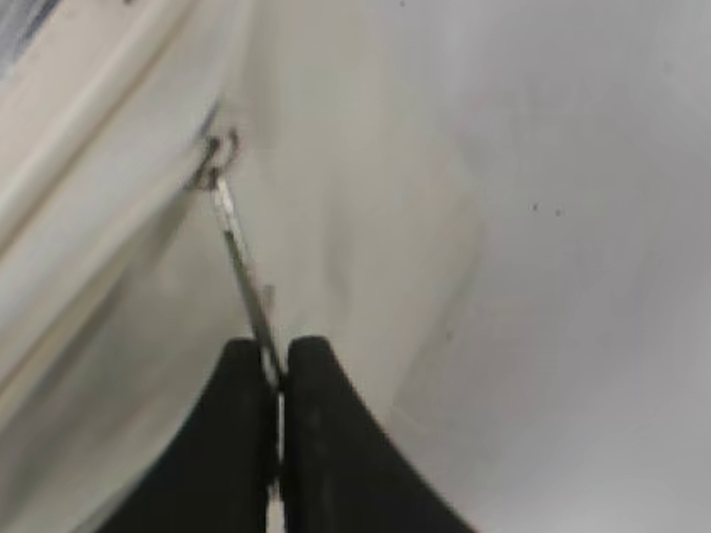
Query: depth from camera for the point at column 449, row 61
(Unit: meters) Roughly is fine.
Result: 0.21 m
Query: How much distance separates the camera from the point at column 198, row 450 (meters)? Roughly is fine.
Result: 0.09 m
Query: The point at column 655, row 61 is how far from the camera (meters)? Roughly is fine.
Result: 0.19 m
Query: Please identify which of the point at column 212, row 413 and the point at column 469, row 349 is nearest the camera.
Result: the point at column 212, row 413
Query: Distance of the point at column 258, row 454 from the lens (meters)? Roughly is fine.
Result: 0.09 m
